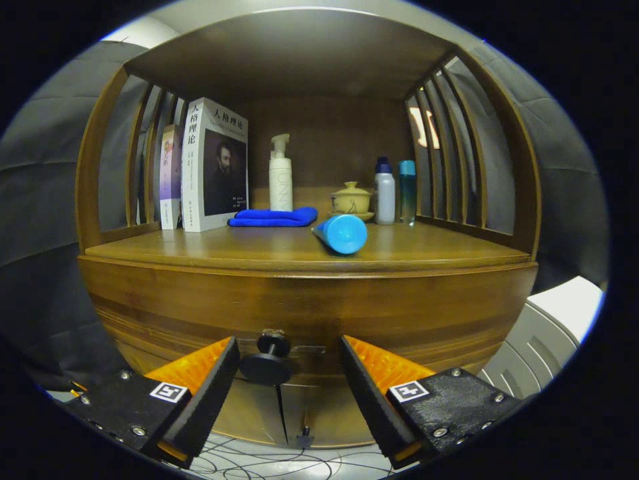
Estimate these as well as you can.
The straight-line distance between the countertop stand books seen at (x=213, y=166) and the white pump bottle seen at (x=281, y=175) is 12.5 cm.
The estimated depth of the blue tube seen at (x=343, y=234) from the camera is 16.9 cm.
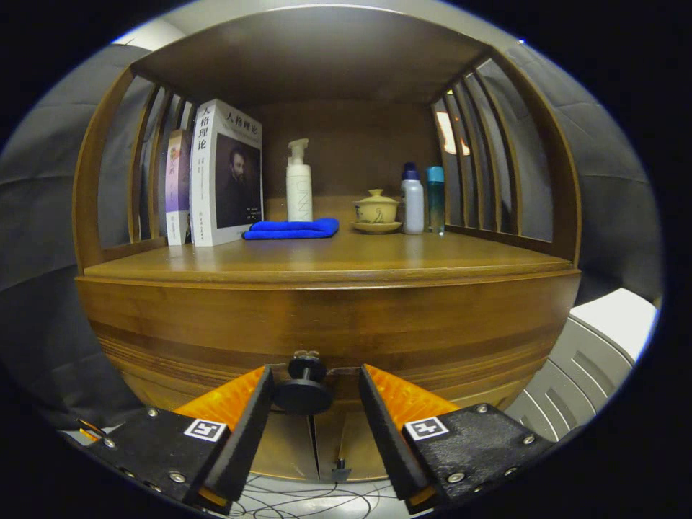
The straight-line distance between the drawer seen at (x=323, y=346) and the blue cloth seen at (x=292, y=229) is 23.9 cm.
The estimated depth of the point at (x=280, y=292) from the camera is 14.2 cm.
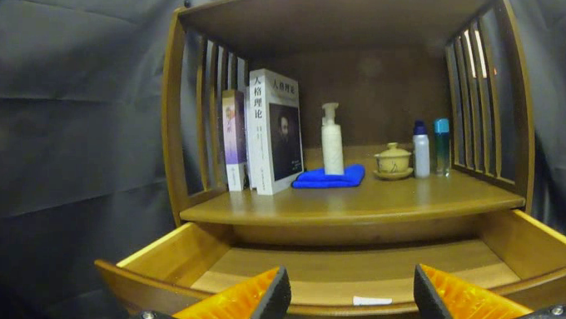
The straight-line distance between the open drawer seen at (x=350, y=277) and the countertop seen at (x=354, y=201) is 14.0 cm.
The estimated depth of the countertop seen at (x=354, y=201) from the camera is 41.7 cm.
